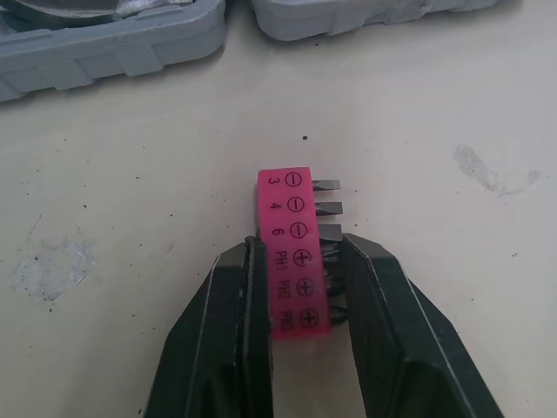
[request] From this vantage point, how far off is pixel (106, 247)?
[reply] Pixel (106, 247) sits about 101 mm away.
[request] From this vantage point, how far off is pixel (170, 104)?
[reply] Pixel (170, 104) sits about 116 mm away.
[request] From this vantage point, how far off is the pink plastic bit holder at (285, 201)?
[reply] The pink plastic bit holder at (285, 201) sits about 101 mm away.
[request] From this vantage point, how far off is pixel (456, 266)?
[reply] Pixel (456, 266) sits about 93 mm away.
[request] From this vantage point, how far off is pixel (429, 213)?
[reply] Pixel (429, 213) sits about 99 mm away.
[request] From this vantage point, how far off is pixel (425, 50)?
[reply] Pixel (425, 50) sits about 119 mm away.
